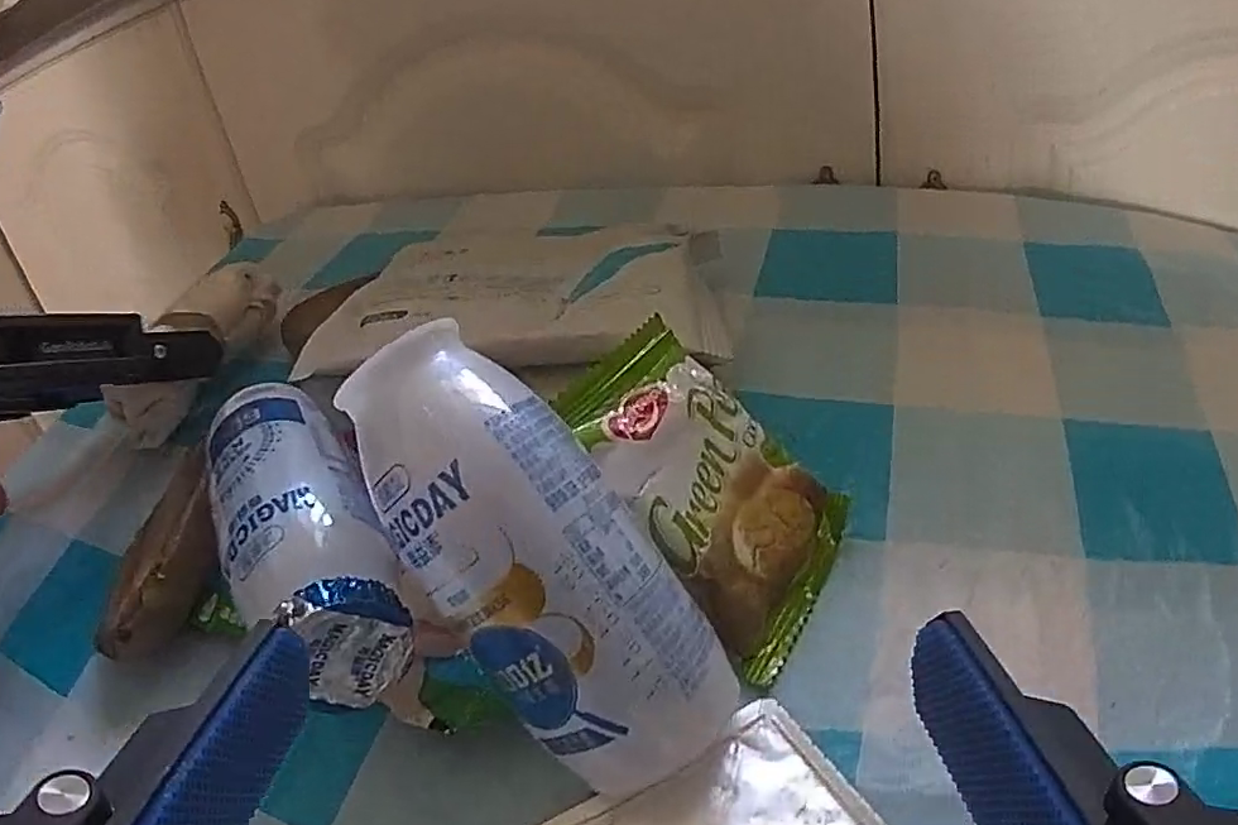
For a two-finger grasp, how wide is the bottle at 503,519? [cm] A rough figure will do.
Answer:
4 cm
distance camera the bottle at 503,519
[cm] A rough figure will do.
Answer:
13 cm
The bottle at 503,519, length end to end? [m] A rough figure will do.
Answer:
0.10 m
